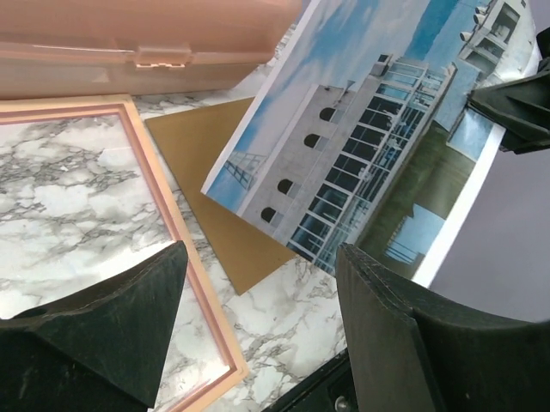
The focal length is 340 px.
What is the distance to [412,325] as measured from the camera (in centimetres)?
6.8

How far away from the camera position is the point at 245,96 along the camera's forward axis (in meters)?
0.654

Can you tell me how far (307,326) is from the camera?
57.3cm

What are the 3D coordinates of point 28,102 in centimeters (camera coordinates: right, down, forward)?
(-30.6, -13.3, 40.9)

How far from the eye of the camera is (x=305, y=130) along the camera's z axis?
1.192ft

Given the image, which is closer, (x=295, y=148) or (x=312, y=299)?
(x=295, y=148)

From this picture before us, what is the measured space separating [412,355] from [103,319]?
6.7 centimetres

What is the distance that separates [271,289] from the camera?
553mm

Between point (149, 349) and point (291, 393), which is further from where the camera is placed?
point (291, 393)

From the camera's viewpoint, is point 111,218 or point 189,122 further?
point 189,122

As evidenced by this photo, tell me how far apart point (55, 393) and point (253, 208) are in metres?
0.308

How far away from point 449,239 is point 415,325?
0.848 feet

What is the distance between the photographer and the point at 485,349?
1.88 inches

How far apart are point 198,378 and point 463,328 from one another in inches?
18.20

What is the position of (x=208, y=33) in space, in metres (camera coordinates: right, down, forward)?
(-0.090, -0.231, 0.438)

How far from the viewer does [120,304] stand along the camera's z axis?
0.277 feet

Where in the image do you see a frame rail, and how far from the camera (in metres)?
(172, 232), 0.479 metres

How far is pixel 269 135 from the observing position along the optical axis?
0.380 m
